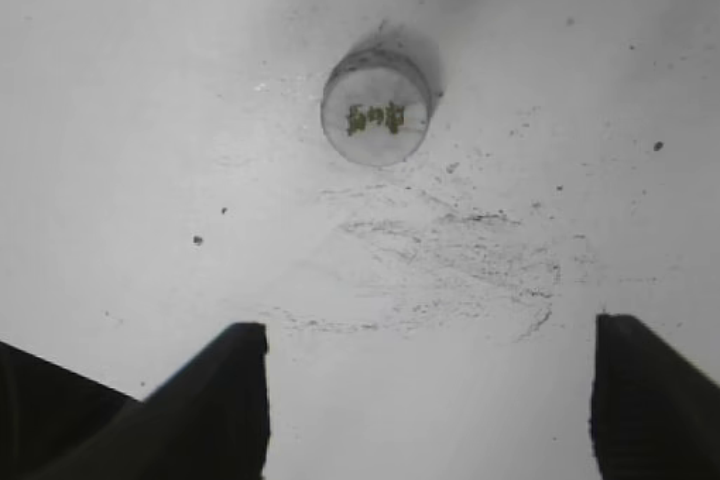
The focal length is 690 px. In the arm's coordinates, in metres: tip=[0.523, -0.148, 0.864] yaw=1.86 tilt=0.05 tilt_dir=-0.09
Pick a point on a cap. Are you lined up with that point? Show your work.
Cap: at (376, 110)
Where the gripper would land: (435, 170)
Gap right in the image ≈ -0.015 m
Gap up in the image ≈ 0.022 m
Image right, in the arm's axes = (cos(yaw), sin(yaw)) = (cos(1.86), sin(1.86)) = (-0.285, 0.958)
Image up, in the arm's axes = (-sin(yaw), cos(yaw)) = (-0.958, -0.285)
Move = gap right × image right + gap up × image up = -0.015 × (-0.285, 0.958) + 0.022 × (-0.958, -0.285) = (-0.017, -0.021) m
New position = tip + move = (0.523, -0.148) + (-0.017, -0.021) = (0.506, -0.169) m
Length of the move = √((-0.017)² + (-0.021)²) = 0.027 m
Lined up (within 0.02 m)? 0.027 ≥ 0.02, so no
